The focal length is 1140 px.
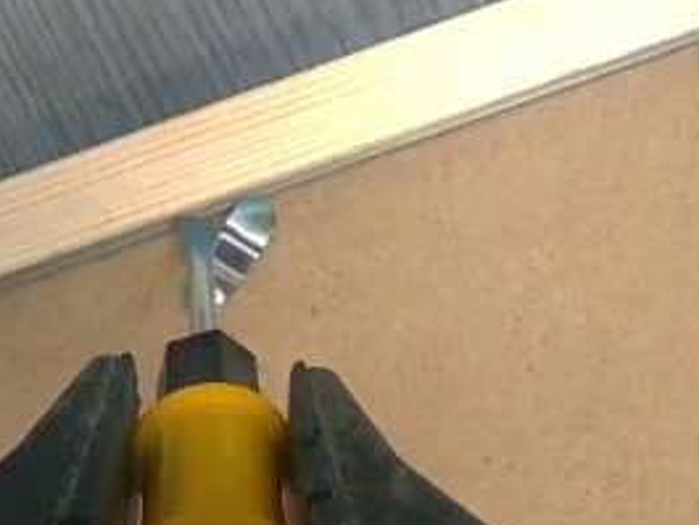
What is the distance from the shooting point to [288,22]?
0.20 meters

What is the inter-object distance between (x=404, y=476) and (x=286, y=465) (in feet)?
0.08

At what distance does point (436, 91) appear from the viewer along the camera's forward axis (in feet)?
0.59

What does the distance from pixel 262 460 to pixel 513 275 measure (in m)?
0.08

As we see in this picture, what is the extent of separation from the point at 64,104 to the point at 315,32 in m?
0.04

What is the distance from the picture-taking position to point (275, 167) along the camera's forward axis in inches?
7.10

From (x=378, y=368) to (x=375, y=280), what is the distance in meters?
0.01

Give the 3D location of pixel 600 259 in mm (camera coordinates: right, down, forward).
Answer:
(41, 0, 197)

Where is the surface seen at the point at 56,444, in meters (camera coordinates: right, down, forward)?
(-0.029, 0.018, 0.110)

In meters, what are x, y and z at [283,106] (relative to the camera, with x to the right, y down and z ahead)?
(-0.011, -0.025, 0.180)

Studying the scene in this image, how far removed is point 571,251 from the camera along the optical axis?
0.20 m

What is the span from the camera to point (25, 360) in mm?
191

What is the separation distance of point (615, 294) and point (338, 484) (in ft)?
0.35

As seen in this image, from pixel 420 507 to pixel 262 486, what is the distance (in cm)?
2.8

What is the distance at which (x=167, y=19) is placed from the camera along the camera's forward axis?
0.642 feet

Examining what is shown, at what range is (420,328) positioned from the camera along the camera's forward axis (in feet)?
0.64

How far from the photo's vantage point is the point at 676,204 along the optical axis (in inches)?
7.74

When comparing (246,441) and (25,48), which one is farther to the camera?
(25,48)

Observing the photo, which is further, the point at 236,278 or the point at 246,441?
the point at 236,278

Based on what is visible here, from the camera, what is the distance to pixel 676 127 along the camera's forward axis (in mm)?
195
